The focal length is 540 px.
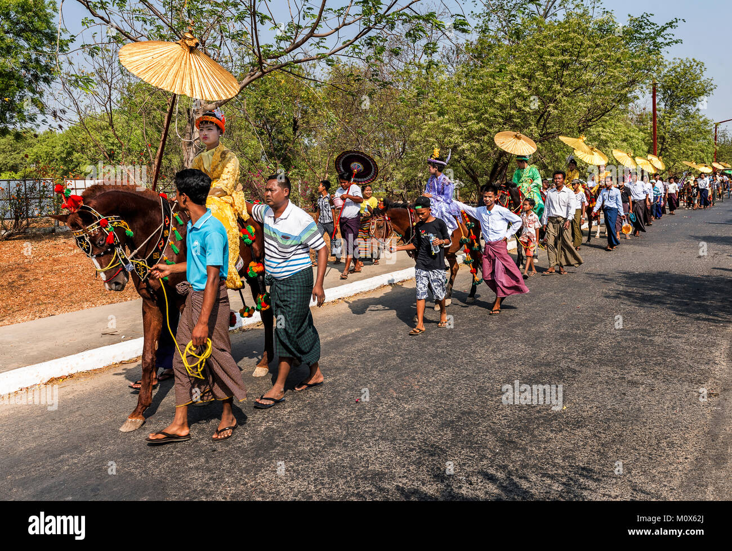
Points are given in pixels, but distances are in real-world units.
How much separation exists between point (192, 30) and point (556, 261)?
848cm

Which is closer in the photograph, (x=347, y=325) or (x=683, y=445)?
(x=683, y=445)

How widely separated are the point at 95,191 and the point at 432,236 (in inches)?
173

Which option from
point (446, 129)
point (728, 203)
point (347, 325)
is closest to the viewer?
point (347, 325)

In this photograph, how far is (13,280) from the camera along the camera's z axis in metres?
10.9

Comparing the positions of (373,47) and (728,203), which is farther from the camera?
(728,203)

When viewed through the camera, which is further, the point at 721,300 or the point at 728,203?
the point at 728,203

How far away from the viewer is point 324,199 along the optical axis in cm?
1295

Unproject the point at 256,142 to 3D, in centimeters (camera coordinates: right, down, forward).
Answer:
(-392, -476, 1914)

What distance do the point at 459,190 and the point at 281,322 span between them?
20160mm

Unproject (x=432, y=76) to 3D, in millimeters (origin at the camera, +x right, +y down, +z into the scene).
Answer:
(2078, -6252, 16812)

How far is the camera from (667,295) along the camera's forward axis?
9094 mm

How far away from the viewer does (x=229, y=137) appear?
66.0 ft

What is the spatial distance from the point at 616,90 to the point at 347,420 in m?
18.9

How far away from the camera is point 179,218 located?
5145 millimetres

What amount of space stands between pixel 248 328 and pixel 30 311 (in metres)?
4.08

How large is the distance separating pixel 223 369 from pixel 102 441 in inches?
47.8

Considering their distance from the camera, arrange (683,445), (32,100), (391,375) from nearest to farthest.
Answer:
(683,445) → (391,375) → (32,100)

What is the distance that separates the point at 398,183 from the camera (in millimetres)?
21312

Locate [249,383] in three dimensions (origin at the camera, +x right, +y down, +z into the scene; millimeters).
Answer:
(-1255, 1164, 5777)

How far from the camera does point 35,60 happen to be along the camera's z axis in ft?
47.7

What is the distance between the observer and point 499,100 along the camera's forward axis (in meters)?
17.6

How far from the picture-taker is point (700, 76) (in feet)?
129
